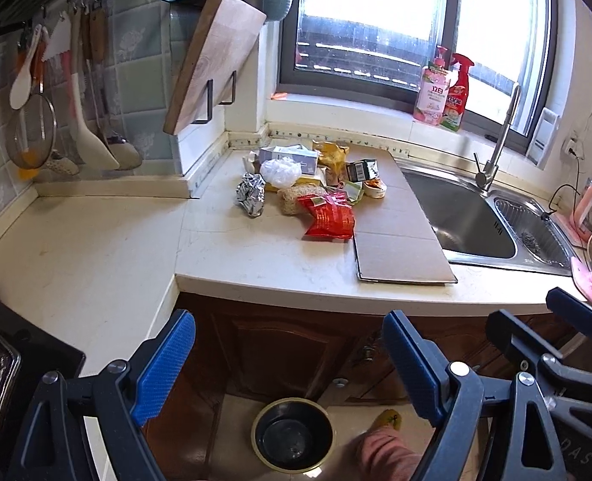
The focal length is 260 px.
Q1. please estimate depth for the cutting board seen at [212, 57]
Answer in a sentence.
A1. The z-distance from the camera to the cutting board seen at [212, 57] is 310 mm.

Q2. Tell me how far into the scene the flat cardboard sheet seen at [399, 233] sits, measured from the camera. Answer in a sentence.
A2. Relative to the camera, the flat cardboard sheet seen at [399, 233] sits at a depth of 431 mm.

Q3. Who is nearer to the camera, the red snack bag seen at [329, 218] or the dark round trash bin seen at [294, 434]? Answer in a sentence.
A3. Comparing how far the red snack bag seen at [329, 218] and the dark round trash bin seen at [294, 434] are from the camera, the nearer is the red snack bag.

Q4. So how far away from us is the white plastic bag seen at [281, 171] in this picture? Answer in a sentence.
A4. Measured from the camera, the white plastic bag seen at [281, 171] is 421 mm away.

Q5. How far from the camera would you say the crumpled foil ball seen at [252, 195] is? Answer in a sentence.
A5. In this image, the depth of the crumpled foil ball seen at [252, 195] is roughly 419 mm.

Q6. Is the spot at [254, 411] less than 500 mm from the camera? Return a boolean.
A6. false

